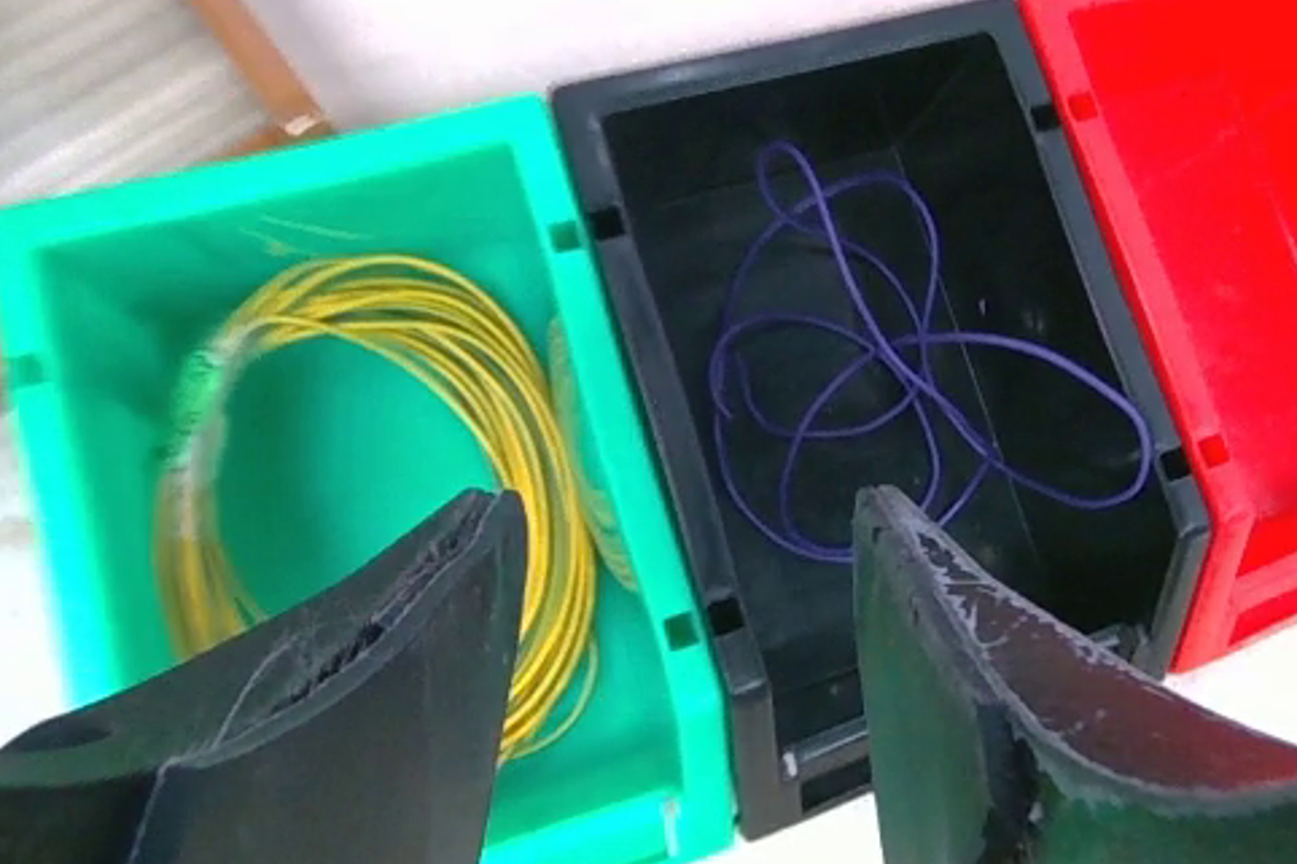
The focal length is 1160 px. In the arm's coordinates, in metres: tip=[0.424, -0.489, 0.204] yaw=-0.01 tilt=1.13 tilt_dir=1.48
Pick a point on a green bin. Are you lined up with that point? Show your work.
Green bin: pixel (259, 165)
Going straight down, the gripper lands at: (626, 572)
Error right in the image ≈ -0.082 m
Error up in the image ≈ 0.084 m
Image right, in the arm's axes = (cos(yaw), sin(yaw)) = (cos(-0.01), sin(-0.01)) = (1.000, -0.010)
Image up, in the arm's axes = (-sin(yaw), cos(yaw)) = (0.010, 1.000)
Move = error right × image right + error up × image up = -0.082 × (1.000, -0.010) + 0.084 × (0.010, 1.000) = (-0.081, 0.085) m
Goal = tip + move = (0.424, -0.489) + (-0.081, 0.085) = (0.343, -0.404) m
Distance to move = √((-0.081)² + 0.085²) = 0.117 m
Lined up (within 0.02 m)? 0.117 ≥ 0.02, so no
